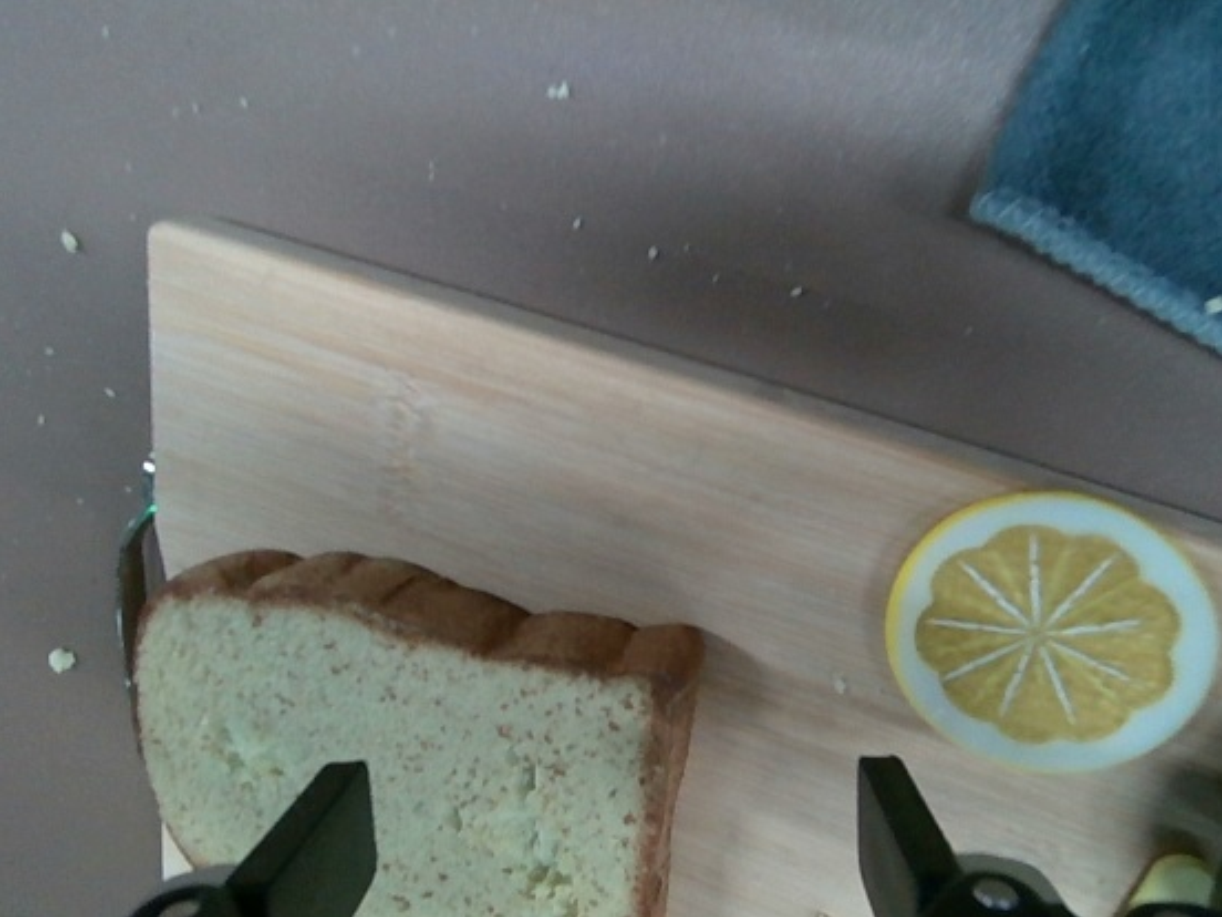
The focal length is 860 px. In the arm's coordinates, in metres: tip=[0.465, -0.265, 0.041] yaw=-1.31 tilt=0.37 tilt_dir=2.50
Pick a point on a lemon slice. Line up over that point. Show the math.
Lemon slice: at (1050, 625)
Where the gripper would land: (638, 731)
Offset right in the image ≈ 0.077 m
Offset up in the image ≈ 0.028 m
Image right, in the arm's axes = (cos(yaw), sin(yaw)) = (cos(-1.31), sin(-1.31)) = (0.258, -0.966)
Image up, in the arm's axes = (-sin(yaw), cos(yaw)) = (0.966, 0.258)
Move = offset right × image right + offset up × image up = 0.077 × (0.258, -0.966) + 0.028 × (0.966, 0.258) = (0.047, -0.067) m
New position = tip + move = (0.465, -0.265) + (0.047, -0.067) = (0.512, -0.332) m
Length of the move = √(0.047² + (-0.067)²) = 0.082 m
Lined up already (within 0.02 m)? 0.082 ≥ 0.02, so no
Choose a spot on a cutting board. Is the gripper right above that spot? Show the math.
Cutting board: at (346, 404)
Where the gripper would land: (638, 731)
Offset right in the image ≈ -0.072 m
Offset up in the image ≈ 0.060 m
Image right, in the arm's axes = (cos(yaw), sin(yaw)) = (cos(-1.31), sin(-1.31)) = (0.258, -0.966)
Image up, in the arm's axes = (-sin(yaw), cos(yaw)) = (0.966, 0.258)
Move = offset right × image right + offset up × image up = -0.072 × (0.258, -0.966) + 0.060 × (0.966, 0.258) = (0.039, 0.085) m
New position = tip + move = (0.465, -0.265) + (0.039, 0.085) = (0.504, -0.180) m
Length of the move = √(0.039² + 0.085²) = 0.094 m
Lined up (within 0.02 m)? 0.094 ≥ 0.02, so no
